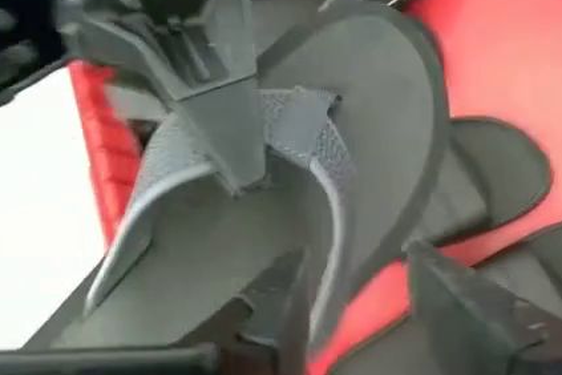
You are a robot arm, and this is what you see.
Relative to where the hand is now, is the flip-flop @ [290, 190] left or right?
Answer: left
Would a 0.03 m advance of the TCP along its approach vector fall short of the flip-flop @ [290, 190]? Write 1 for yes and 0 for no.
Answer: 1
